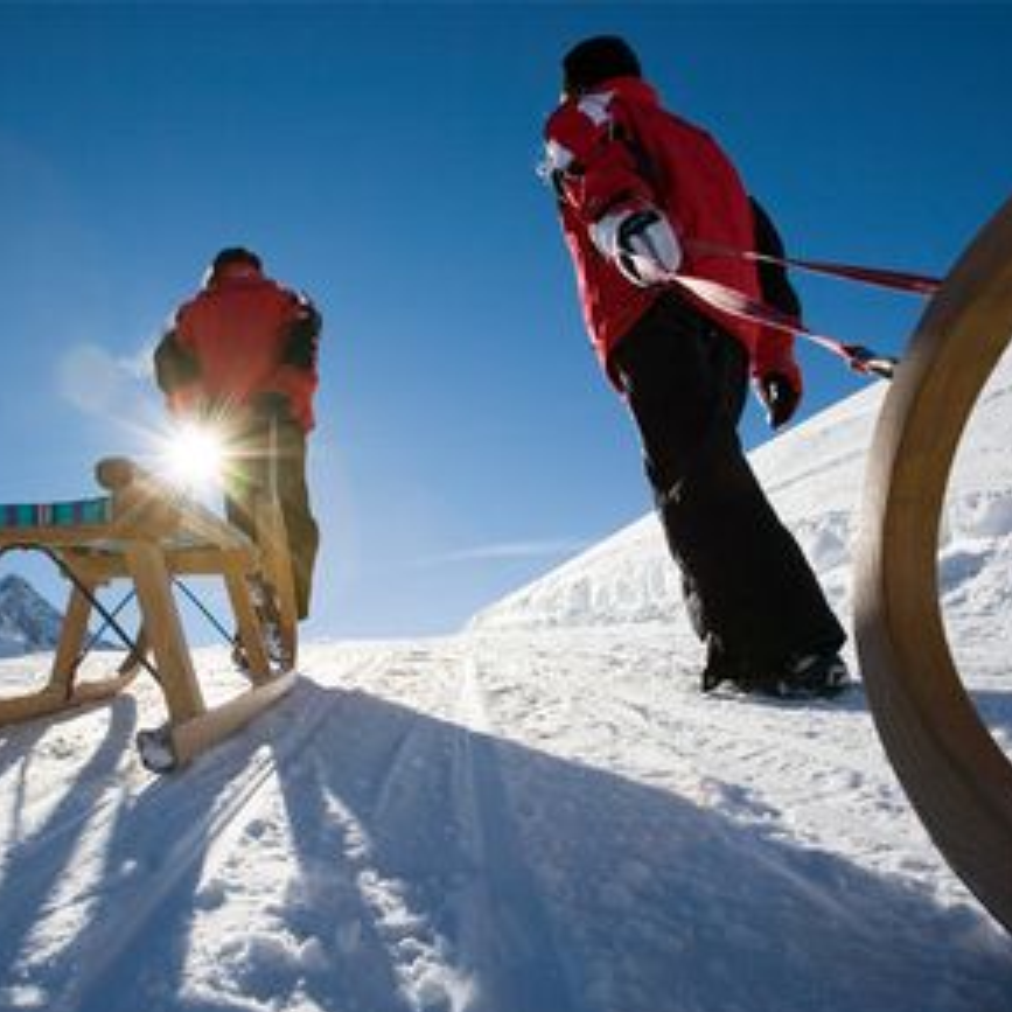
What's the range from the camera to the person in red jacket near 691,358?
Looks like 2.52 m.
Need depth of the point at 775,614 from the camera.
Roughly 2.37 m from the viewpoint.
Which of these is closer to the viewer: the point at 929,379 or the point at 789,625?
It looks like the point at 929,379 is nearer.
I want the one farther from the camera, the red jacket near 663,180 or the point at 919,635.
That would be the red jacket near 663,180.
